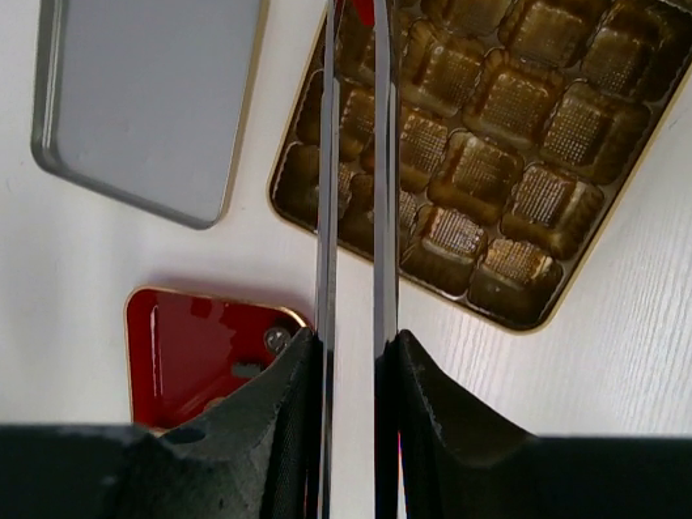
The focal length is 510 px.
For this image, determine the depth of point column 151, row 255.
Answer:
About 42.0 centimetres
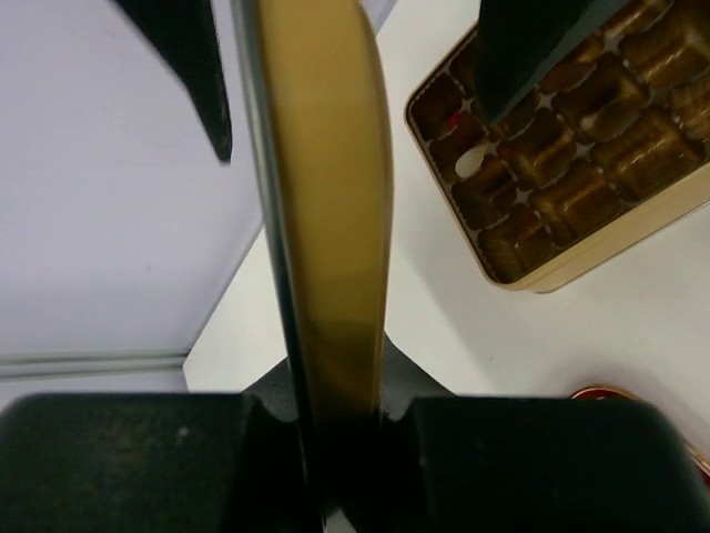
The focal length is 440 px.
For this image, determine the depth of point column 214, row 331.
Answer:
About 69.2 centimetres
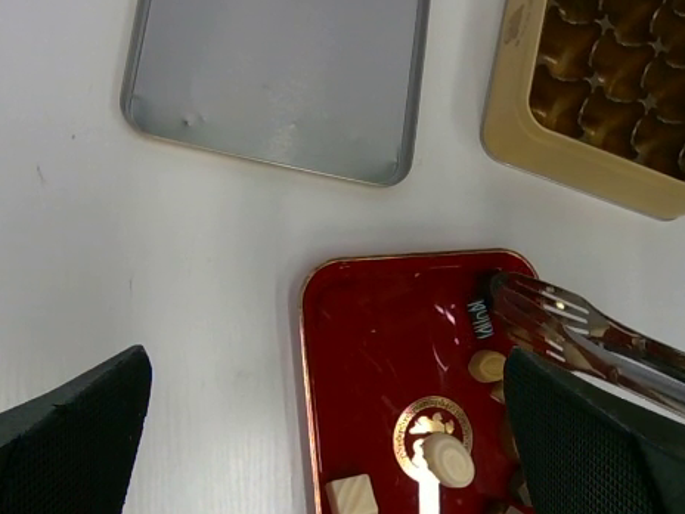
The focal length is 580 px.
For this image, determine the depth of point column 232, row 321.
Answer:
About 35.1 centimetres
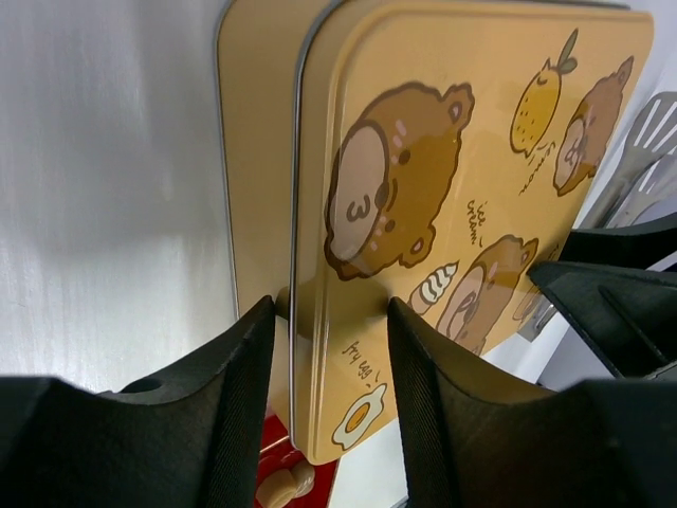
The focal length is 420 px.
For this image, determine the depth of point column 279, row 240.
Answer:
About 12.8 centimetres
